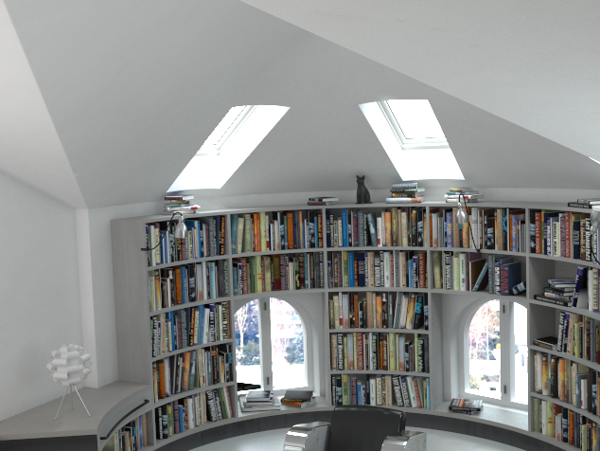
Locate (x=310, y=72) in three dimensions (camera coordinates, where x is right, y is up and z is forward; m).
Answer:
(0.08, 1.16, 6.40)

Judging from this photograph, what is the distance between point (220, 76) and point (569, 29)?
2.96 m

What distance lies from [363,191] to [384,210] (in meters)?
0.26

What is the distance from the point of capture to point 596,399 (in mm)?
6446

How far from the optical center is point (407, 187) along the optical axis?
25.0ft

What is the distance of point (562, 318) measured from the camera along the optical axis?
6.76 meters

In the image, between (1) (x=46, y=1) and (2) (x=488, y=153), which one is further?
(2) (x=488, y=153)

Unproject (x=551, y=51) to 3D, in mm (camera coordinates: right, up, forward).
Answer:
(983, 682, 3370)

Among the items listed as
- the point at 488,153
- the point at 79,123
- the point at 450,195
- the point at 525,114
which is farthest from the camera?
the point at 450,195

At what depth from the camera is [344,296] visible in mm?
7825

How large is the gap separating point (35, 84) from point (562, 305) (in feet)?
14.4

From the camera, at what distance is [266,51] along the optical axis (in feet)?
19.0

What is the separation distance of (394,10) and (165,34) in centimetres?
186

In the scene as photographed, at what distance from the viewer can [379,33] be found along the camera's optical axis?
3403mm

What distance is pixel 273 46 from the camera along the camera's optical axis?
18.9ft

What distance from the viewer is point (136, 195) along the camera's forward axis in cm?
702

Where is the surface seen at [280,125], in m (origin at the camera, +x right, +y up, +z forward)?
(-0.16, 0.83, 6.96)

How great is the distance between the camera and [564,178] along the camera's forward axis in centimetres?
687

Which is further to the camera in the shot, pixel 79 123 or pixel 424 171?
pixel 424 171

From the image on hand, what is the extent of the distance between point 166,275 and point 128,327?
549 mm

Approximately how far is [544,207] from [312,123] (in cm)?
197

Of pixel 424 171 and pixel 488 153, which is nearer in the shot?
pixel 488 153

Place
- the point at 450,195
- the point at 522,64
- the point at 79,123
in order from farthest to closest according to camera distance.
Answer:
1. the point at 450,195
2. the point at 79,123
3. the point at 522,64
